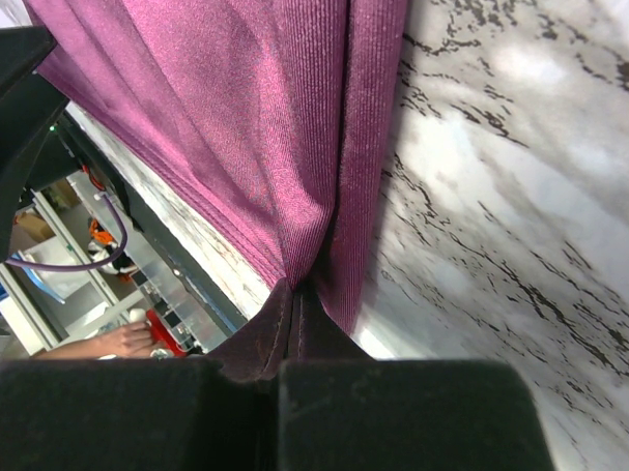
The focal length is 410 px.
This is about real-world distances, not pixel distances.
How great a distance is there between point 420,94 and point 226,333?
40.4 cm

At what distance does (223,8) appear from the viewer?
0.10 meters

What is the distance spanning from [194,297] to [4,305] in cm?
202.6

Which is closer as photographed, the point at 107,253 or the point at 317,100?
the point at 317,100

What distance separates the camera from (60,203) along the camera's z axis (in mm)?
2405

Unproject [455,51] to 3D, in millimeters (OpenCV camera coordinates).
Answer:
(22, -28, 62)

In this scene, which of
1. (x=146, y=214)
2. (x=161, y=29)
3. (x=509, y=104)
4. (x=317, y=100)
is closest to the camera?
(x=509, y=104)

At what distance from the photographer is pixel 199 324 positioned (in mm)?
616

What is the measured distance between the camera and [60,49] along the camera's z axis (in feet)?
0.72

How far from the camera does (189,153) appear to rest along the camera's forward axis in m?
0.18

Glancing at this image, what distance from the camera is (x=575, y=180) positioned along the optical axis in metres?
0.06

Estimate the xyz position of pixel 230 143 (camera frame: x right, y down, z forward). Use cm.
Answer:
(-2.8, -3.1, 13.7)

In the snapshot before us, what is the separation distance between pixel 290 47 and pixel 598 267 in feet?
0.22

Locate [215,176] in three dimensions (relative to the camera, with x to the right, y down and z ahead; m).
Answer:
(-0.042, -0.025, 0.173)

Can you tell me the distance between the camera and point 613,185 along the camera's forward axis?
5.6cm

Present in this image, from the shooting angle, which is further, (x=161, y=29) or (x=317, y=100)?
(x=161, y=29)

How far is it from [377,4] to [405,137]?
0.03m

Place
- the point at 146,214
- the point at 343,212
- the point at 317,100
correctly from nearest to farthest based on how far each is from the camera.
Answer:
the point at 317,100, the point at 343,212, the point at 146,214

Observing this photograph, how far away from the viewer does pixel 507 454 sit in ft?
0.10

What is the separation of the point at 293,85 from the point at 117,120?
182 millimetres

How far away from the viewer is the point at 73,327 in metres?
2.13

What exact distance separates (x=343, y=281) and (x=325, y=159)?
45 millimetres

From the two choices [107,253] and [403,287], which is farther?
[107,253]
